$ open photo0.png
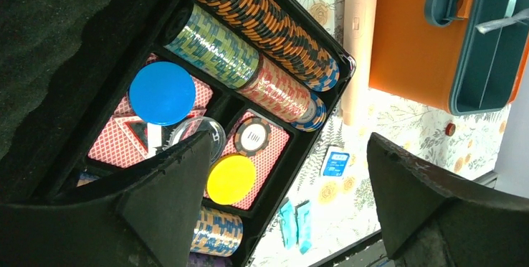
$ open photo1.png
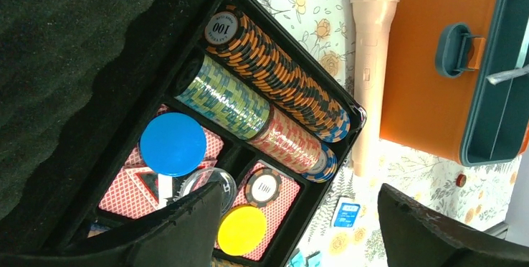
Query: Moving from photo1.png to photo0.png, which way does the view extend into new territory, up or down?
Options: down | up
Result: down
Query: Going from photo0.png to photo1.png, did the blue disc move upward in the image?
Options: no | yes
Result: no
